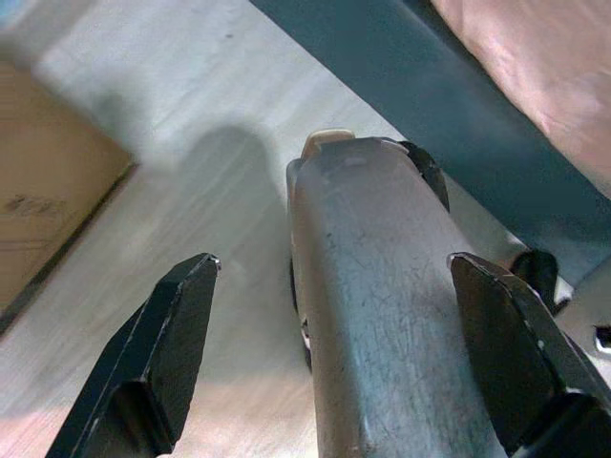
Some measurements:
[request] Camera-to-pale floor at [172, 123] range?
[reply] 54 centimeters.
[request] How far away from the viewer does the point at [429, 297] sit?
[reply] 11 centimeters.
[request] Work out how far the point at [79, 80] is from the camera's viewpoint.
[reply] 53 centimeters.
